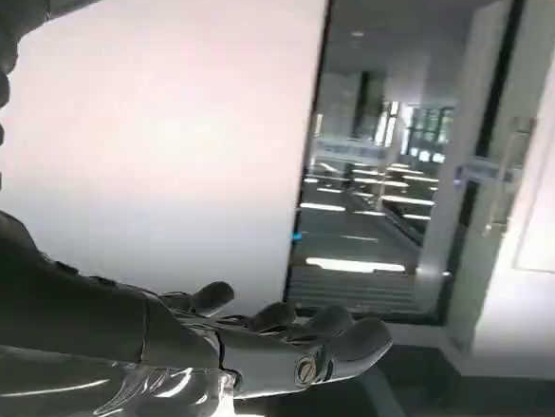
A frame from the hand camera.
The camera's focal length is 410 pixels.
Not the pixel distance, the real one: how far is point [146, 208] from point [239, 84]? Roughly is fine. -> roughly 1.0 m
Not the pixel distance, the real one: how far is point [233, 226] from point [535, 189]? Roughly is fine. -> roughly 2.0 m
Not the pixel distance, the real one: how far is point [270, 62] from point [241, 10]? Roughly is fine. -> roughly 0.3 m
Find the depth of point [239, 84]. Roughly is fine. -> roughly 2.6 m
